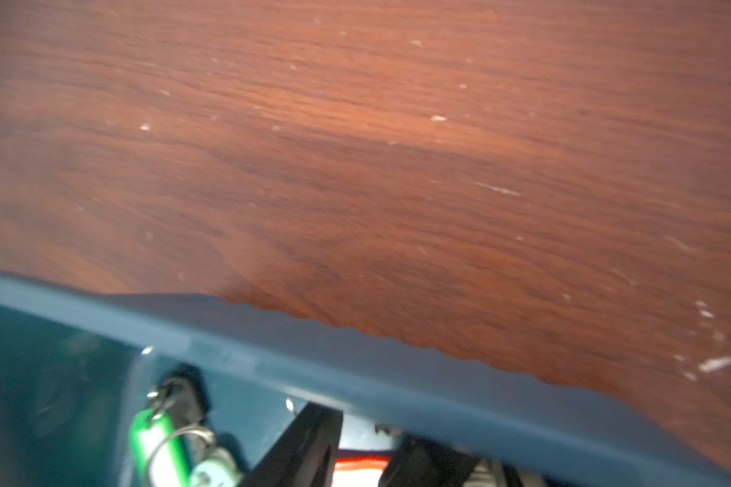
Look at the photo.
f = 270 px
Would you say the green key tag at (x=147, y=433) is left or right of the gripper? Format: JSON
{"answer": "left"}
